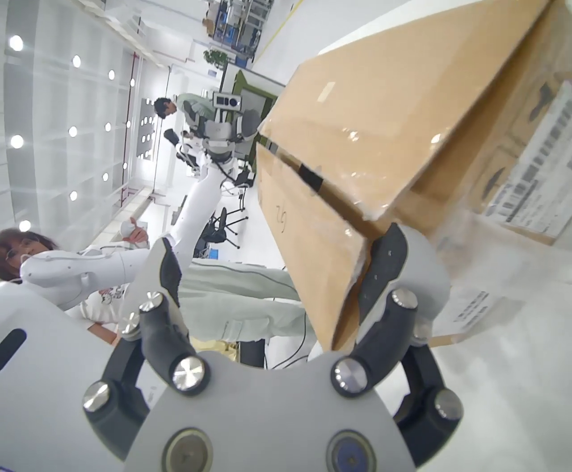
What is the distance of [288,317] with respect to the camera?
0.958 metres

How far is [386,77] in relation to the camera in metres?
0.123

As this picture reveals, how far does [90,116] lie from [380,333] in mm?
6432

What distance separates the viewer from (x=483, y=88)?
7.1 centimetres

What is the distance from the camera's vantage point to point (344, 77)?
0.166m

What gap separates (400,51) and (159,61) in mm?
7281

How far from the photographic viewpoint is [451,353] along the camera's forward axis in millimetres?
218

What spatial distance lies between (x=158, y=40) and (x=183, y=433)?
7.308 metres

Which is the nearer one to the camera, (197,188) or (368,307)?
(368,307)

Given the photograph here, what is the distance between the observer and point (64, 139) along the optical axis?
3.907m

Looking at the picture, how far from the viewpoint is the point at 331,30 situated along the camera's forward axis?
6.262ft

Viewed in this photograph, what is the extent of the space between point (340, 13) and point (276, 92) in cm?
108.4

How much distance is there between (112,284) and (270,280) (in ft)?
2.016

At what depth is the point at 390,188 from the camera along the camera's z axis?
92 mm

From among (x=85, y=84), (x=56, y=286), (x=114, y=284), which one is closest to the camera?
(x=56, y=286)

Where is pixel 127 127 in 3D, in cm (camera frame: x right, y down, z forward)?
(-393.5, -271.2, 545.0)

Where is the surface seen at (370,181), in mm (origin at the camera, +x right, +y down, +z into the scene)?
(45, -24, 103)

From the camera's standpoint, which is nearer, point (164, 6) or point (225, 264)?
point (225, 264)

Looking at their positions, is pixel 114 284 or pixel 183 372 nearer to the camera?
pixel 183 372

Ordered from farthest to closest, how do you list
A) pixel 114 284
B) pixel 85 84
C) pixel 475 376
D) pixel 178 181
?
pixel 178 181
pixel 85 84
pixel 114 284
pixel 475 376

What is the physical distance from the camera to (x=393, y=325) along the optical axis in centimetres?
6.6

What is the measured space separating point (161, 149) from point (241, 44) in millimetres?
3174

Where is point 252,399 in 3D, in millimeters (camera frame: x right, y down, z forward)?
(-6, 43, 53)
